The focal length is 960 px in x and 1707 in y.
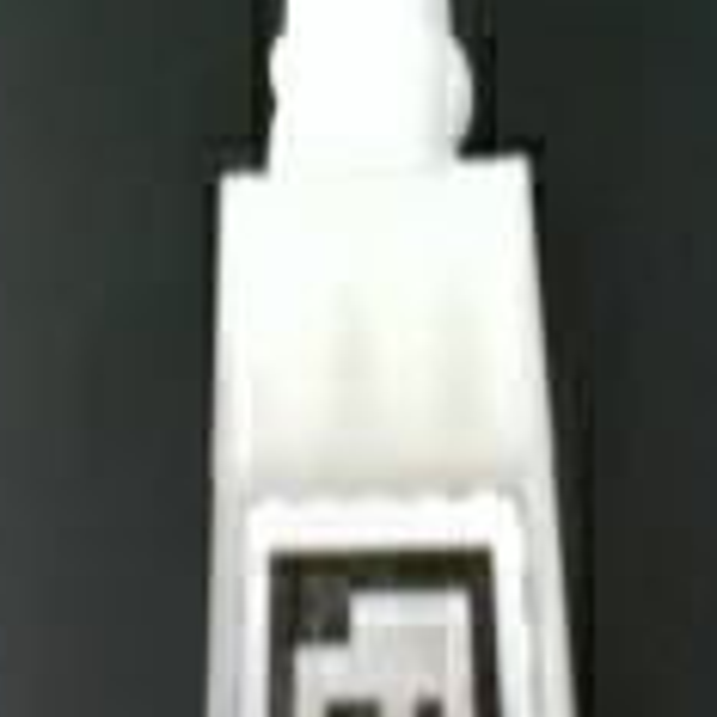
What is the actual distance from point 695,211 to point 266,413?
2.71 inches

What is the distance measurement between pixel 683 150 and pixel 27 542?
9.1 cm

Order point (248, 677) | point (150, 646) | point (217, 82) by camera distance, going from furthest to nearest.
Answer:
point (217, 82), point (150, 646), point (248, 677)

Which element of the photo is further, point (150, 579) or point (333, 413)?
point (150, 579)

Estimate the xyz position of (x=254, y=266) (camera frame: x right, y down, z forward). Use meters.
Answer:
(-0.010, -0.005, 0.093)

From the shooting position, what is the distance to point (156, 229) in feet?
0.430

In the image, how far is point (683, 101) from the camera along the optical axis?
0.136 m

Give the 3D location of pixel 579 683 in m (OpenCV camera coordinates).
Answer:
(0.025, 0.021, 0.115)

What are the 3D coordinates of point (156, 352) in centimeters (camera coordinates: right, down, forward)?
(-2.7, 0.0, 12.6)

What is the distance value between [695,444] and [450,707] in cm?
5.4

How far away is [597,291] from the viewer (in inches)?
5.04

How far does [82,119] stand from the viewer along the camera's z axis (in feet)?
0.446

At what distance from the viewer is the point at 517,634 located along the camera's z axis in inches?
3.29

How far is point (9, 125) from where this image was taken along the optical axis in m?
0.136

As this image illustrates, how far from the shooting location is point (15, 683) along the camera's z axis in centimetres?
11.5

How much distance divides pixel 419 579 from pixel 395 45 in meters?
0.038

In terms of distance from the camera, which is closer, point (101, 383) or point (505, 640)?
point (505, 640)

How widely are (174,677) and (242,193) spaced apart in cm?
3.8

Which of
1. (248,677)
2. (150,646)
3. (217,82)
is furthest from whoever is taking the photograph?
(217,82)

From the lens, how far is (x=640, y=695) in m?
0.115

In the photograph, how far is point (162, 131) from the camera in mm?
135

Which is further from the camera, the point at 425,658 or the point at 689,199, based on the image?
the point at 689,199
